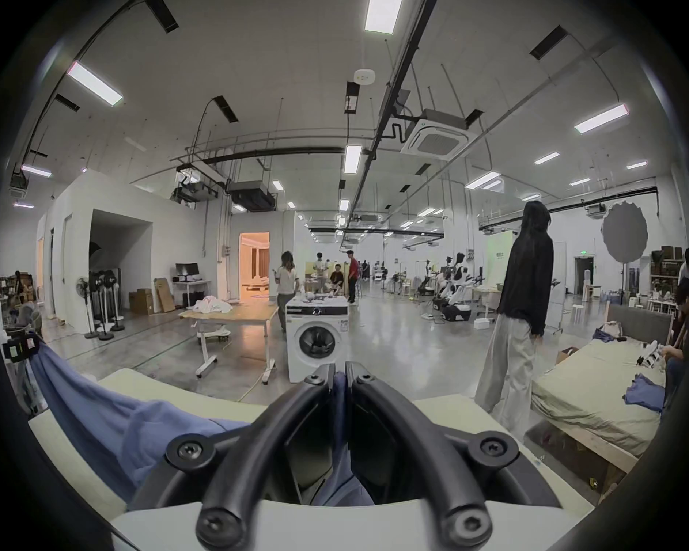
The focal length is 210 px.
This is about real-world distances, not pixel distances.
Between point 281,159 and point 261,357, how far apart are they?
23.040ft

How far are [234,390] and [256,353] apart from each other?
3.210ft

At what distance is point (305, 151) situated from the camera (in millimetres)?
3925

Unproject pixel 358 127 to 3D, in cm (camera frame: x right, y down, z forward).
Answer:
(41.9, -431.0, 507.5)

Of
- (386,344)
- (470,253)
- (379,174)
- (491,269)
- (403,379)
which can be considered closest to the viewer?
(403,379)

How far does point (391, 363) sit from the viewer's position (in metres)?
2.477

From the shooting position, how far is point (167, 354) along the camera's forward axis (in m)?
2.027

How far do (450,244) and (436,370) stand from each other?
213.10 inches

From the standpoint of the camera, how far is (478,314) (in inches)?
185.23

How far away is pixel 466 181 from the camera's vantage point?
6.195 m

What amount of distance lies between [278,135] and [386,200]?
5.338 m

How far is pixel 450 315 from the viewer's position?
421.4 cm

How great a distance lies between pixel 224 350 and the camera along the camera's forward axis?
253.0 cm

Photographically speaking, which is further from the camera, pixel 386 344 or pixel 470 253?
pixel 470 253

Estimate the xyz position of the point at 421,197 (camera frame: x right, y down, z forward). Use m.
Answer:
(3.235, -3.255, 7.960)

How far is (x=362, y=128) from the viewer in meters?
5.084

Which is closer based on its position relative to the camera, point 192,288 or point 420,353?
point 420,353

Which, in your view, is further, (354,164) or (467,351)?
(354,164)

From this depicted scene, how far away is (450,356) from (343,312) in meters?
1.823

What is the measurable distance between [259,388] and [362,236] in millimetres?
7042

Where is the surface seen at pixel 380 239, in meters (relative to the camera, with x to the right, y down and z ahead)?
(1.455, -1.461, 8.193)

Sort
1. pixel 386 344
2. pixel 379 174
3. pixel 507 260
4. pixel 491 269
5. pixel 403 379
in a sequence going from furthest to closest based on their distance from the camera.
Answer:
pixel 379 174 > pixel 491 269 > pixel 507 260 > pixel 386 344 > pixel 403 379

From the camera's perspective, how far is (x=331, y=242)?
818.1cm
